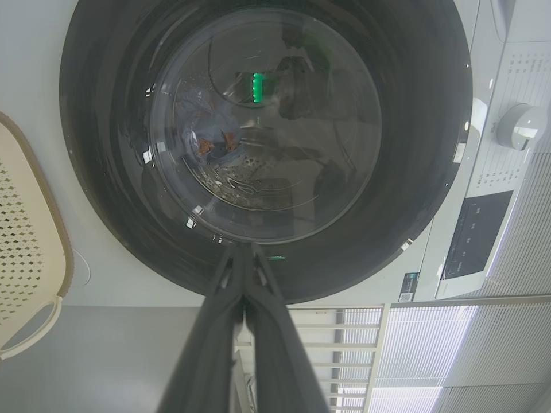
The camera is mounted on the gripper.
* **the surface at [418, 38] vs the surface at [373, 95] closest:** the surface at [418, 38]
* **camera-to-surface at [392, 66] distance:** 31.9 centimeters
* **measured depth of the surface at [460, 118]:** 32.0 centimeters
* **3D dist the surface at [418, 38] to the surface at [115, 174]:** 38.7 centimeters
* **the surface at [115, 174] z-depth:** 35.6 centimeters
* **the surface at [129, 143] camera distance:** 34.9 centimeters
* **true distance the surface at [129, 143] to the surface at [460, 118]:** 39.4 centimeters
